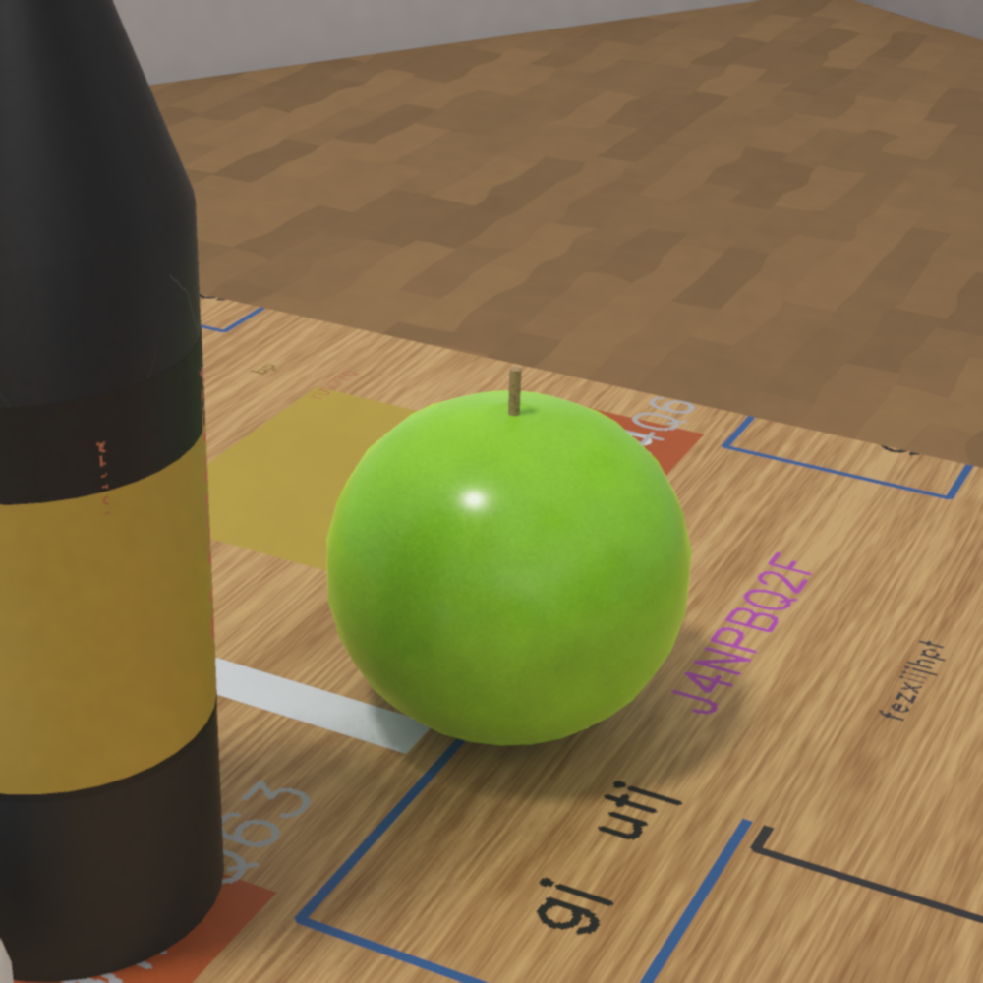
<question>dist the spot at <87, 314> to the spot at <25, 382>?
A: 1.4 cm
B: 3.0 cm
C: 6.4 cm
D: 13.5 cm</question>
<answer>A</answer>
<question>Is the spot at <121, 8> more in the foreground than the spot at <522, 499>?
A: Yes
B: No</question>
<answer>B</answer>
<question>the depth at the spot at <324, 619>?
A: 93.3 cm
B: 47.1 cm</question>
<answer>B</answer>
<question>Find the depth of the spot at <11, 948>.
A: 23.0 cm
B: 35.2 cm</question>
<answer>B</answer>
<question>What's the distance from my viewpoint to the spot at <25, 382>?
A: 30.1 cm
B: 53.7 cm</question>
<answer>A</answer>
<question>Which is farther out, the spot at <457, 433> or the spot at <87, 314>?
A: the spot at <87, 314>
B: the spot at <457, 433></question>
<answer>B</answer>
